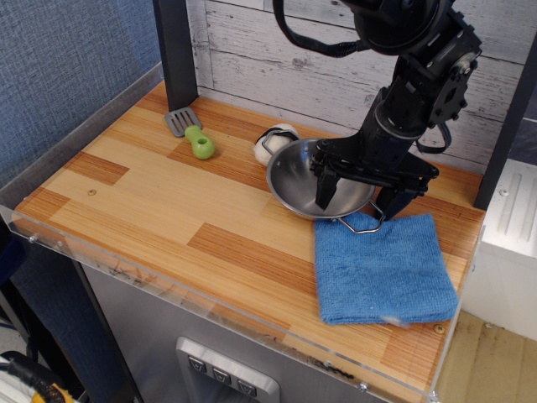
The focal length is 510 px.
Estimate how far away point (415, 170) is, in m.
0.41
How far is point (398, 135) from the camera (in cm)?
36.6
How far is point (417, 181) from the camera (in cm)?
42.3
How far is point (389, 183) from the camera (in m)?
0.43
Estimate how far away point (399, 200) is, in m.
0.43
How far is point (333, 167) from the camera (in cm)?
41.5
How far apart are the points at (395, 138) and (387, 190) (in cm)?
9.4
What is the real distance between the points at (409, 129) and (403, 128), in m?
0.005
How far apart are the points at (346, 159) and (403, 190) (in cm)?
5.7
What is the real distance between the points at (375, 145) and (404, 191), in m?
0.06
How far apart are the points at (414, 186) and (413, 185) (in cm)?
0.2
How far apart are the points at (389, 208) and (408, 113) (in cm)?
10.7
